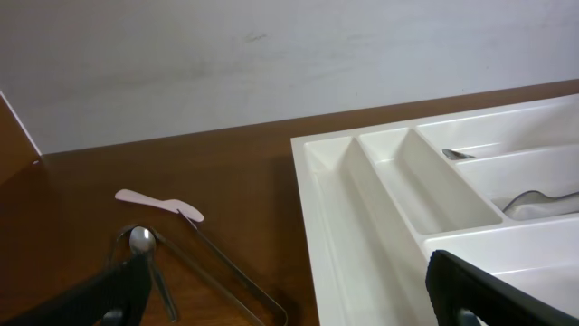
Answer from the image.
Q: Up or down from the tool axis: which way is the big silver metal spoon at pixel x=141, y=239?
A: down
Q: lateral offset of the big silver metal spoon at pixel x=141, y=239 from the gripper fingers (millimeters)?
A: left: 175
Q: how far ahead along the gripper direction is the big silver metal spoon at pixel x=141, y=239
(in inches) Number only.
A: 8
